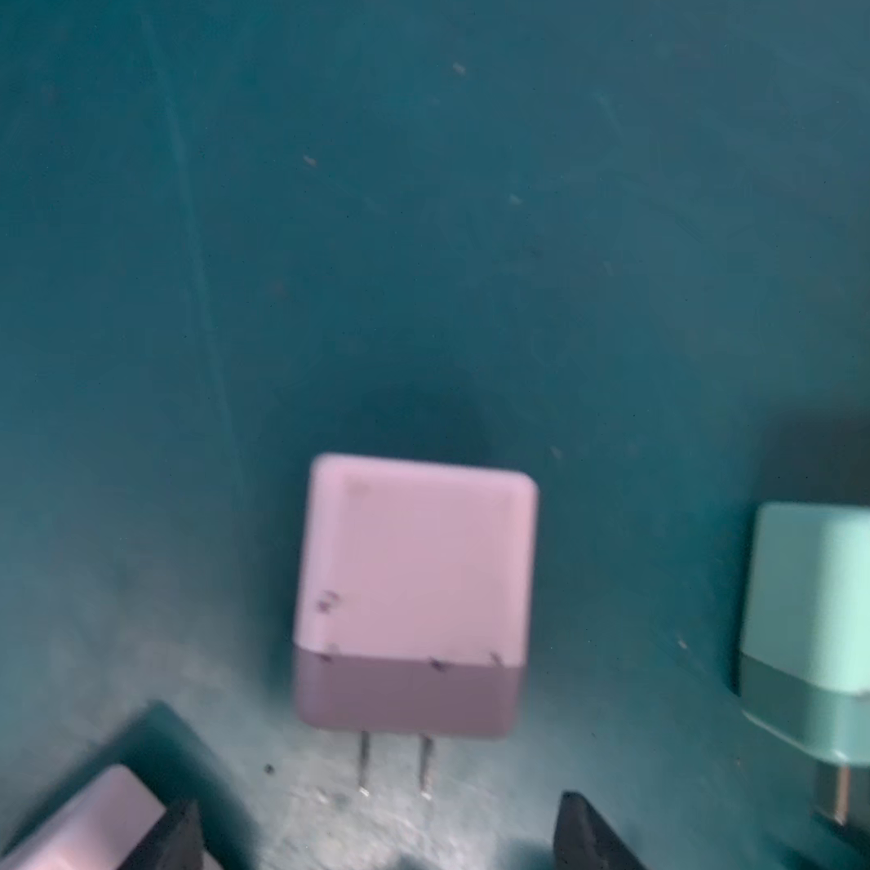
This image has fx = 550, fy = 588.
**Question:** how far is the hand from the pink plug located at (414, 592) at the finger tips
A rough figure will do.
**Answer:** 0.03 metres

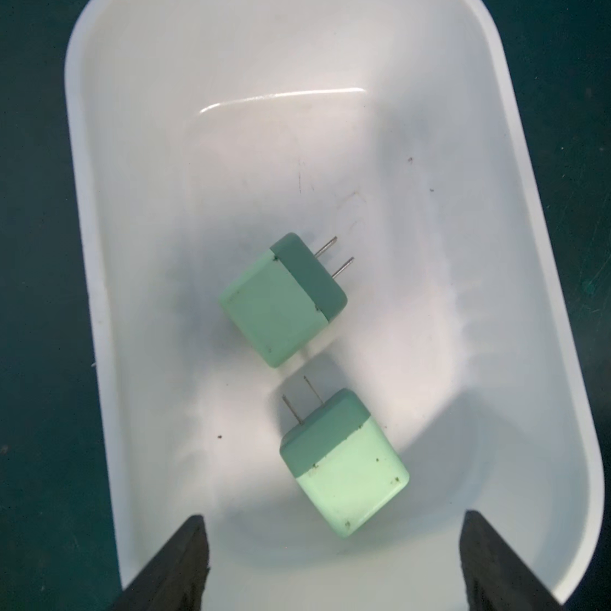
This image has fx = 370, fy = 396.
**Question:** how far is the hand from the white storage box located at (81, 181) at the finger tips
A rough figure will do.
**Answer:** 0.12 metres

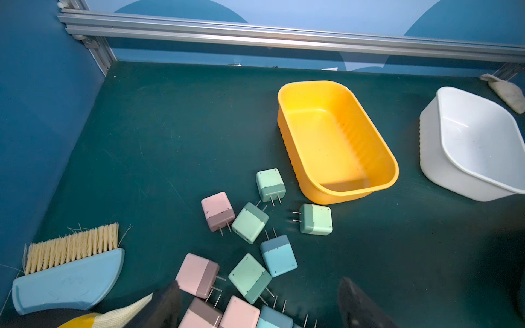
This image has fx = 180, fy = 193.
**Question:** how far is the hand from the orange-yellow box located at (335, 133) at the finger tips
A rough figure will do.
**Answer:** 0.36 metres

